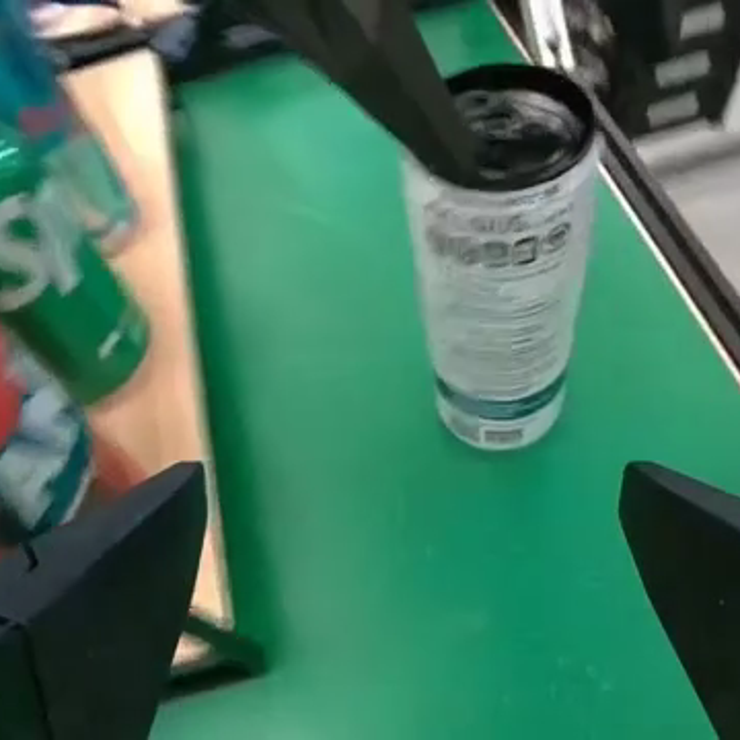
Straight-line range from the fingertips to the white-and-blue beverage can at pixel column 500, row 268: 4.4 inches.
